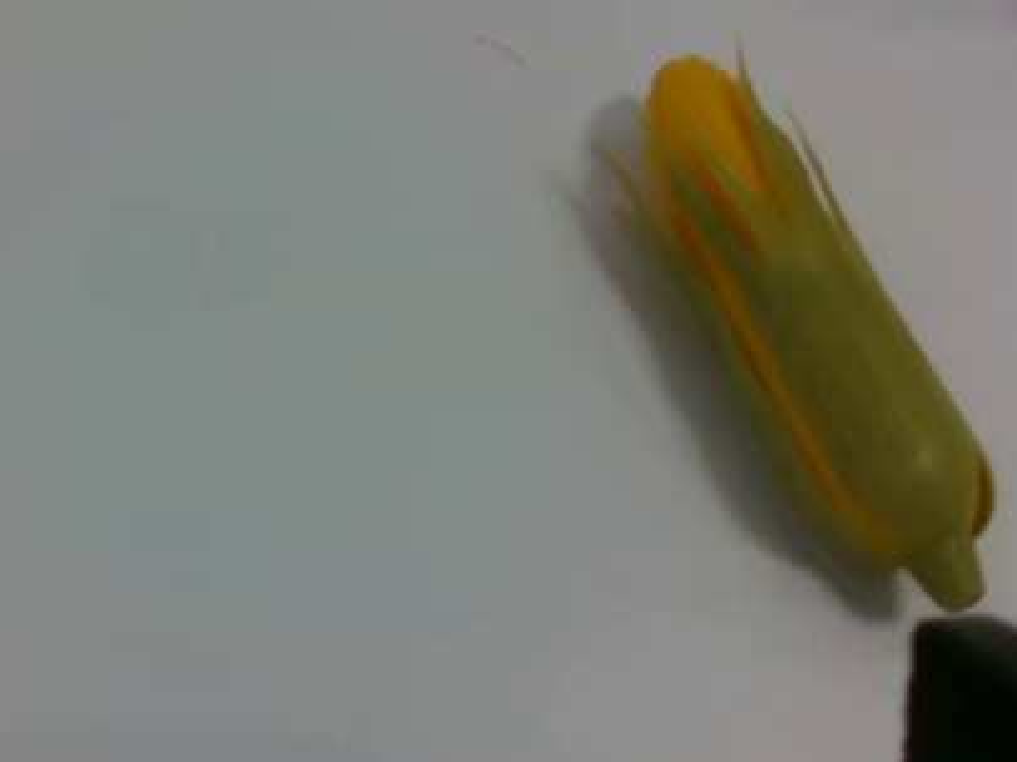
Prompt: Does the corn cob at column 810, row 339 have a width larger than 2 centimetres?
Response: yes

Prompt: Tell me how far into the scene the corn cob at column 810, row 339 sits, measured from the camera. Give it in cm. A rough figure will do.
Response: 42

